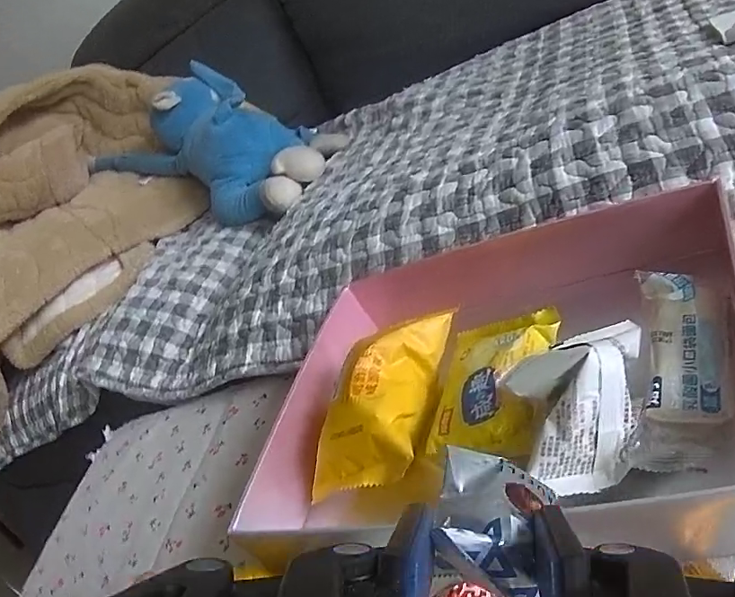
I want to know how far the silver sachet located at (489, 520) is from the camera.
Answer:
13.0 centimetres
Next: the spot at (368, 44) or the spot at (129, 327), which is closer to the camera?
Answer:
The spot at (129, 327)
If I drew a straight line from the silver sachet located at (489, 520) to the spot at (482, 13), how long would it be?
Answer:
79.8 centimetres
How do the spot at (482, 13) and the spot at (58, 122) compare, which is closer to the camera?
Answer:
The spot at (482, 13)
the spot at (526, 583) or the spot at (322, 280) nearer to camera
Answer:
The spot at (526, 583)
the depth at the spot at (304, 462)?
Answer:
37.5 centimetres
